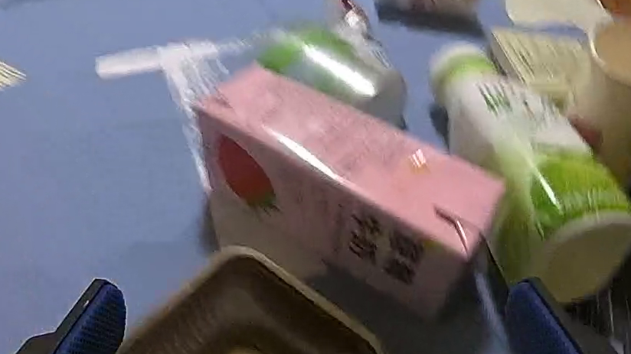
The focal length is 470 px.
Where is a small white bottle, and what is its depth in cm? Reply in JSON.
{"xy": [567, 225], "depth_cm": 14.8}
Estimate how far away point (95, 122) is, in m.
0.25
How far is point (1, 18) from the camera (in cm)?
33.4
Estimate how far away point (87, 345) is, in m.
0.09
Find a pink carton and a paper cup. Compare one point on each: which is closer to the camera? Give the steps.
Pink carton: at (397, 210), depth ≈ 15.4 cm
Paper cup: at (630, 111), depth ≈ 18.1 cm
Depths: 15.4 < 18.1
Closer to the camera: pink carton
